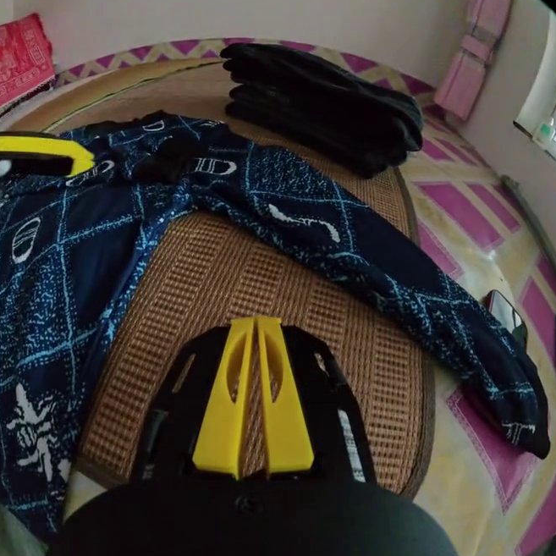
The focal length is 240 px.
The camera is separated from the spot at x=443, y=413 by 231 millimetres.
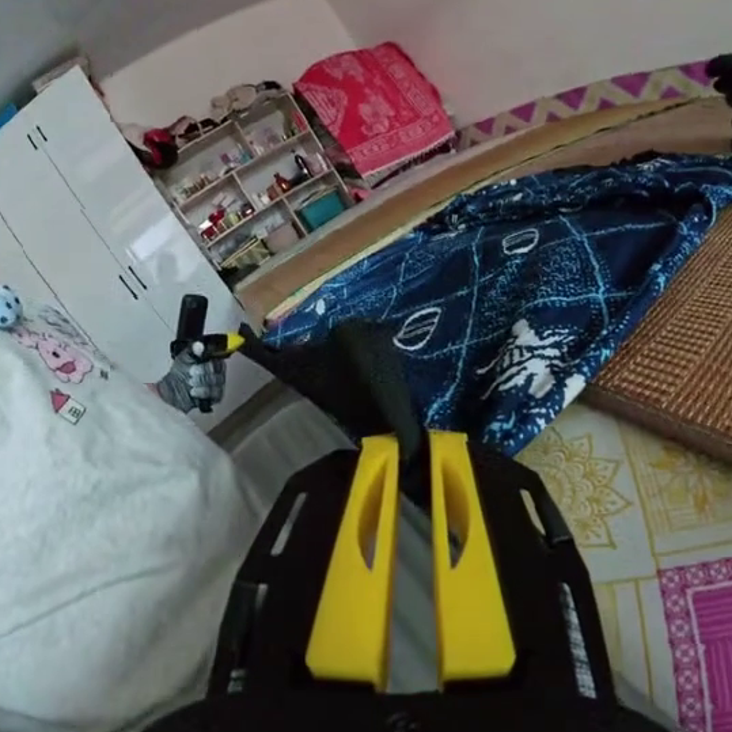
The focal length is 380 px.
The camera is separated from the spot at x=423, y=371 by 398 millimetres.
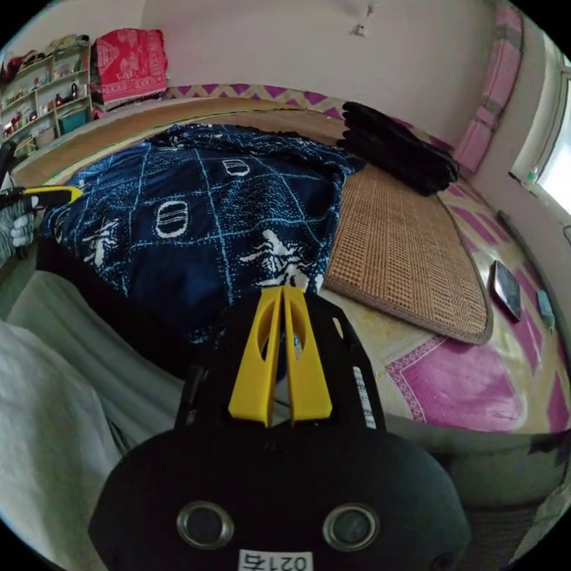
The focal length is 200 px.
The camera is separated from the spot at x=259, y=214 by 328 millimetres.
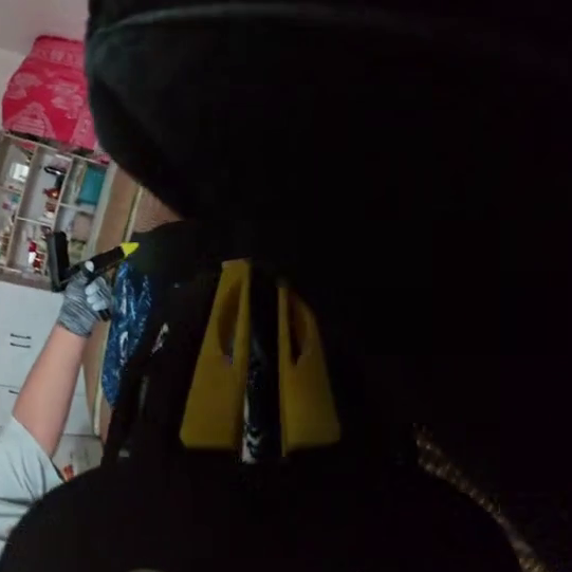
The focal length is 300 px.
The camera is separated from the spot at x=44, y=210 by 2568 millimetres.
